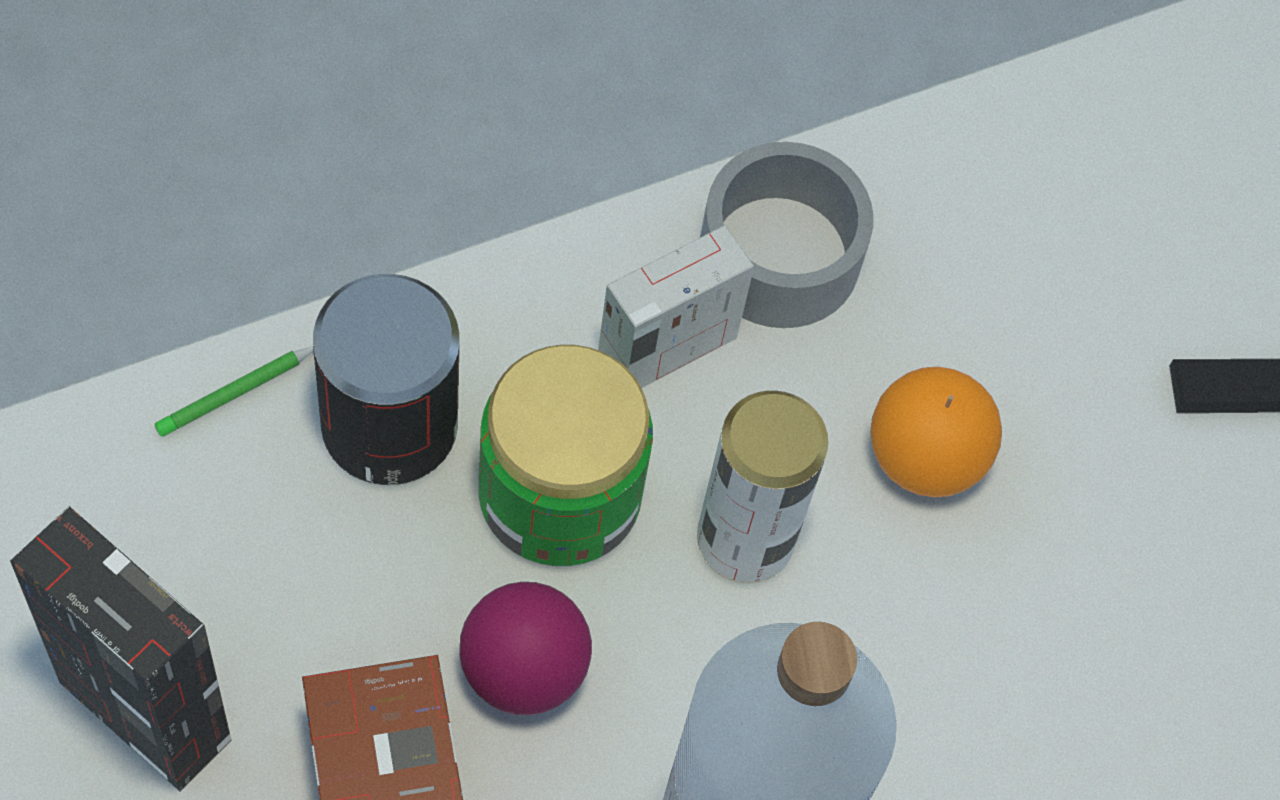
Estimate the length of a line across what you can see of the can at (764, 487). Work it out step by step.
Real size ≈ 5.2 cm
Endpoints: (711, 470), (809, 502)
Apparent size = sqrt((809 - 711)^2 + (502 - 470)^2) = 103 px
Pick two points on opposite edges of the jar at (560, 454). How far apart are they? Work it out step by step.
Real size ≈ 8.6 cm
Endpoints: (480, 451), (649, 459)
Apparent size = sqrt((649 - 480)^2 + (459 - 451)^2) = 169 px
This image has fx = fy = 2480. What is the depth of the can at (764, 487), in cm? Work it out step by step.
Distance from the camera = focal length * real size / apparent size = 2480 * 5.2 / 103 = 125.2 cm
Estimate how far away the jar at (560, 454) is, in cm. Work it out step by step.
Distance from the camera = focal length * real size / apparent size = 2480 * 8.6 / 169 = 126.2 cm
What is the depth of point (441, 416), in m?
1.29
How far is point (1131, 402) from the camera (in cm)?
139.3
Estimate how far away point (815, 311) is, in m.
1.39
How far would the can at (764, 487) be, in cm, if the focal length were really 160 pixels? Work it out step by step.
Distance from the camera = focal length * real size / apparent size = 160 * 5.2 / 103 = 8.1 cm
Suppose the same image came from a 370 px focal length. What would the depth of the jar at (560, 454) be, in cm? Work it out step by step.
Distance from the camera = focal length * real size / apparent size = 370 * 8.6 / 169 = 18.8 cm
